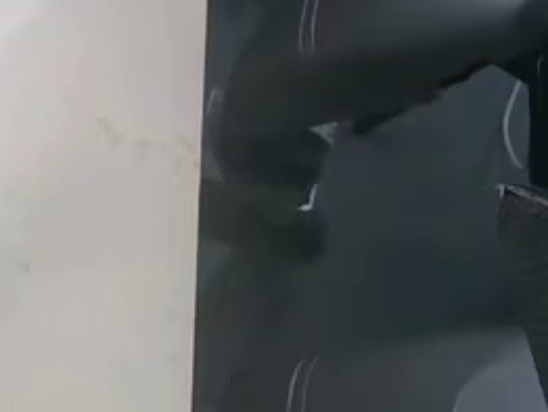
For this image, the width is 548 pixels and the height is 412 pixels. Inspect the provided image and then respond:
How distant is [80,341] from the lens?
0.886ft

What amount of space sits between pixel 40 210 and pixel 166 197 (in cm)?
4.4

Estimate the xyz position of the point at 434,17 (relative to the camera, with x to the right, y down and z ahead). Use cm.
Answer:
(9.1, -10.9, 48.7)

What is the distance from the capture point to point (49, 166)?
0.286 meters

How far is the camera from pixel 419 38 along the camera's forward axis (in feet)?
1.639

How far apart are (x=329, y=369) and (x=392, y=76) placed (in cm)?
18.6

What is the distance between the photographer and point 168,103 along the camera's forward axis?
302 millimetres

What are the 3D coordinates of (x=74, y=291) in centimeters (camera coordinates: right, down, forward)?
(-6.7, 2.9, 27.4)

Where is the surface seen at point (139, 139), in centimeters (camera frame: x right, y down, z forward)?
(-4.9, -2.4, 29.5)

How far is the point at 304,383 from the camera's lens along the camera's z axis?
0.498 metres

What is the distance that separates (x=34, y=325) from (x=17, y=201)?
0.044 meters

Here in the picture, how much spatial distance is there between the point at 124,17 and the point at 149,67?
0.023m

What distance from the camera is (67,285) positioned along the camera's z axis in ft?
0.901

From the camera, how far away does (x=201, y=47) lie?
1.021ft

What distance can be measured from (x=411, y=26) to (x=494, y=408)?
0.227 m

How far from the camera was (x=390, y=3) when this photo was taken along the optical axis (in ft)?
1.654

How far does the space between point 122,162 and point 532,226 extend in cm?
20.8

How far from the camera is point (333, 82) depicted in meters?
0.572
